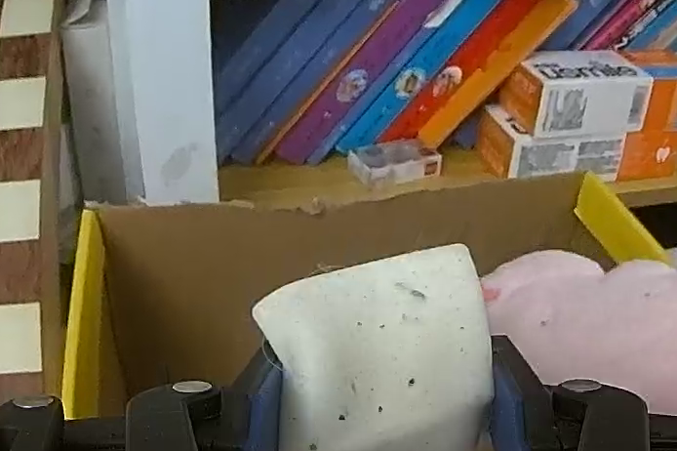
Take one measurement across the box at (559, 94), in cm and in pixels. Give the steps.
Actual span ~ 10.3 cm
Opposite edges: (499, 94), (650, 94)
Span in pixels = 650 - 499 = 151 px
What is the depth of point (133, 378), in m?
0.335
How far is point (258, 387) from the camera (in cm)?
11.7
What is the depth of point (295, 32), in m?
0.444
